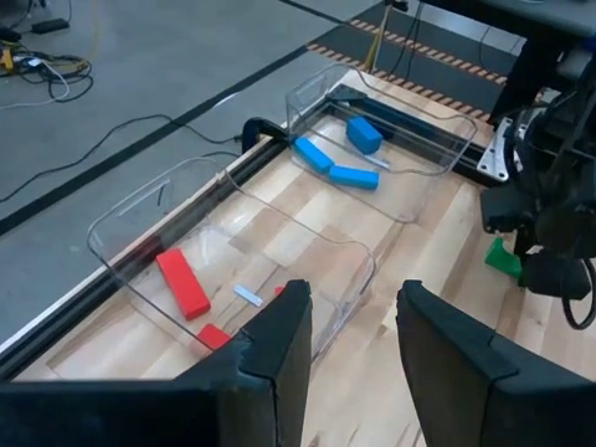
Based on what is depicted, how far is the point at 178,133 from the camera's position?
202.8 centimetres

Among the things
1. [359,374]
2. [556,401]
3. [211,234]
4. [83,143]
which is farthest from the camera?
[83,143]

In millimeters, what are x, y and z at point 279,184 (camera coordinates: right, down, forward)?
(-26, -59, 608)

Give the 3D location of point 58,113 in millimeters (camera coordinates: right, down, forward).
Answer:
(-1185, -546, 2052)

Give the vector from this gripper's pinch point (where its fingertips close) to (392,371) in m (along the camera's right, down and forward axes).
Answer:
(0.088, 0.141, 0.321)

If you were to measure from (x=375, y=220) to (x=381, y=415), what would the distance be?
266 millimetres

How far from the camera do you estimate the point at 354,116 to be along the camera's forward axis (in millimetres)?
718

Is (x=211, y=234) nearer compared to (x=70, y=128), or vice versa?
(x=211, y=234)

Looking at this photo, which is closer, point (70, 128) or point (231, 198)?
point (231, 198)

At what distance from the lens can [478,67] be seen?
8.651ft

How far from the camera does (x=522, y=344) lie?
0.460 m

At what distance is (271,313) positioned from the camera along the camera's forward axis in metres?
0.084

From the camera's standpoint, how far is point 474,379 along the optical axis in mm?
61

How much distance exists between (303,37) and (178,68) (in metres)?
0.924

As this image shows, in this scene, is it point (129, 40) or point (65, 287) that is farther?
point (129, 40)

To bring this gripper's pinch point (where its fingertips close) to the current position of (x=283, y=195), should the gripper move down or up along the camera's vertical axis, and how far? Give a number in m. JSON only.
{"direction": "up", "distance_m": 0.061}

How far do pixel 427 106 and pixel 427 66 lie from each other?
2.062 metres

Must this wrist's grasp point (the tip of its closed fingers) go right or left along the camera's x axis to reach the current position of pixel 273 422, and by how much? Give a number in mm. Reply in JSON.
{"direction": "left", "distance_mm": 19}

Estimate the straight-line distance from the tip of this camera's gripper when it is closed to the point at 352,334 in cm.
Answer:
36.6

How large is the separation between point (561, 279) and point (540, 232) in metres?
0.081

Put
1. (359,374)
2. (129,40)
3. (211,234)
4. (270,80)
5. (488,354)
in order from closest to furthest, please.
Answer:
(488,354) < (359,374) < (211,234) < (270,80) < (129,40)

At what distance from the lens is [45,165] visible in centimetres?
180.8

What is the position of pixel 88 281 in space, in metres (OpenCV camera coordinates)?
(-0.236, 0.065, 0.465)

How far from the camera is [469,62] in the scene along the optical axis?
2668mm

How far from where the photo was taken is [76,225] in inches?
63.21

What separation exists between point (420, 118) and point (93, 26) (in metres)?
2.709

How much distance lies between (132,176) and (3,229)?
0.508m
